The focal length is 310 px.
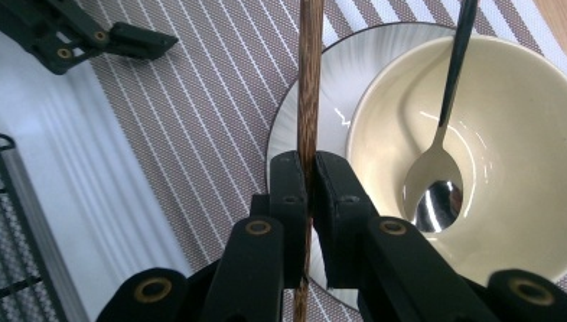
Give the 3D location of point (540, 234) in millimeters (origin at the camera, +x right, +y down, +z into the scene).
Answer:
(130, 37, 159)

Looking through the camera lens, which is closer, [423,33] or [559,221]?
[559,221]

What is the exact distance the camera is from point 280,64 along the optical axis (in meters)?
0.22

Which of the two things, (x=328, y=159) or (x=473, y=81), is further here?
(x=473, y=81)

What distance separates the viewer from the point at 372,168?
0.20 meters

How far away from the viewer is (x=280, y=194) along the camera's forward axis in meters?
0.08

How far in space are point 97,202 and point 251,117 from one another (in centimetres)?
11.9

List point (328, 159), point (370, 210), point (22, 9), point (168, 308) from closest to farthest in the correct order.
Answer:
point (168, 308), point (370, 210), point (328, 159), point (22, 9)

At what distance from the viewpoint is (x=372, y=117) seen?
0.18 metres

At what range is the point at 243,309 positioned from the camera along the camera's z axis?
0.05 meters

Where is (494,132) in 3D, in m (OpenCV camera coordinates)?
(0.123, -0.017, 0.183)

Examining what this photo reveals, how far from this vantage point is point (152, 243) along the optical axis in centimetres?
20.9

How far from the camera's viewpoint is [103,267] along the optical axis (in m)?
0.21

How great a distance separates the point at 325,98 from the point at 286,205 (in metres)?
0.14

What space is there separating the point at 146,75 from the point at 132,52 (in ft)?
0.09

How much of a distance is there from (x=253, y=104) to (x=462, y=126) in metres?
0.13

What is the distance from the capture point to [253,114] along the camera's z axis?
217mm
